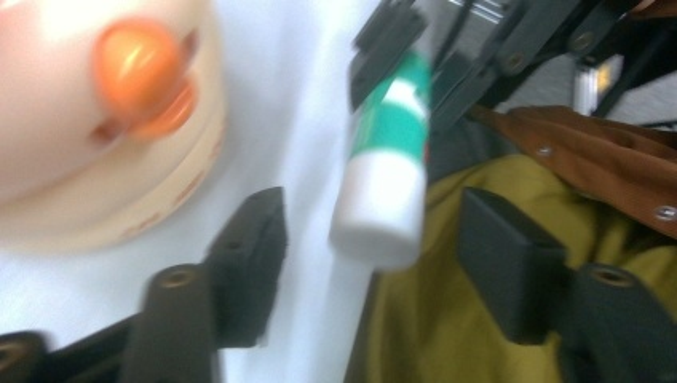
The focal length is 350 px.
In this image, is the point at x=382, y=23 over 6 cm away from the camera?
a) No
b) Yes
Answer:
b
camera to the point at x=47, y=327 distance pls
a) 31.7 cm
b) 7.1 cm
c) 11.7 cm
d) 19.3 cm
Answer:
c
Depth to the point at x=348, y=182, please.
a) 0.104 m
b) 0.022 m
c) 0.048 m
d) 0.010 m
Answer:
a
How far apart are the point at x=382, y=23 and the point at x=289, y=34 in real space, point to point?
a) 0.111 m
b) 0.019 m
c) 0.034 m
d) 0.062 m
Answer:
d
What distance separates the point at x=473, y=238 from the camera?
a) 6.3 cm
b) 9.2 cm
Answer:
b
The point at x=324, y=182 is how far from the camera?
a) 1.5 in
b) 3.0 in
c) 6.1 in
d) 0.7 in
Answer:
c
